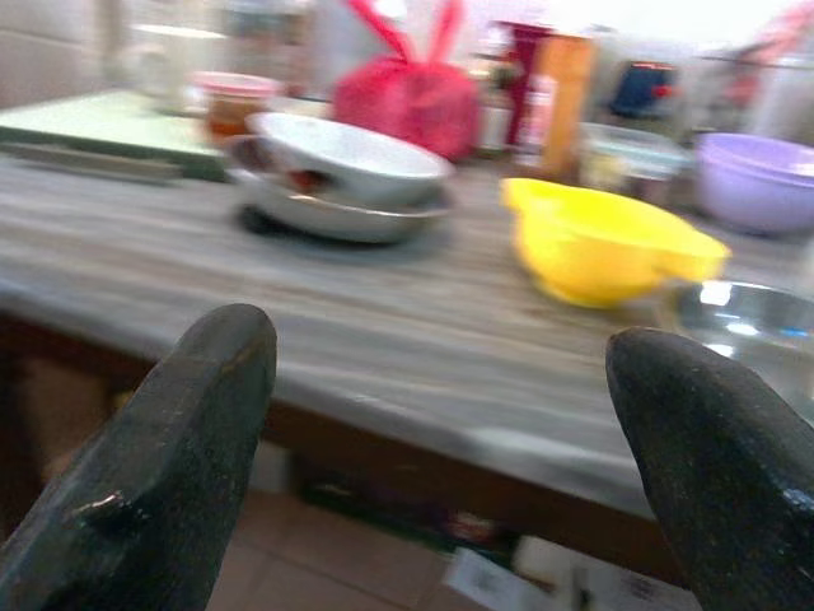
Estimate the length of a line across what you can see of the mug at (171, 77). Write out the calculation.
True size ≈ 8.9 cm
Opposite edges: (167, 112), (179, 27)
Size in pixels = √((179 − 167)² + (112 − 27)²) = 86 px
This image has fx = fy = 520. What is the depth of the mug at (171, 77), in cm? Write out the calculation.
Distance = focal length × true size ÷ size in pixels = 520 × 8.9 ÷ 86 = 53.8 cm
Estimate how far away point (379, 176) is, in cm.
34.4
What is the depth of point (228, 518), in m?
0.08
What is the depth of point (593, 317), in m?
0.33
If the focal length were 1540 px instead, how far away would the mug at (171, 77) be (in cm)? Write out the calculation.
Distance = focal length × true size ÷ size in pixels = 1540 × 8.9 ÷ 86 = 159.4 cm
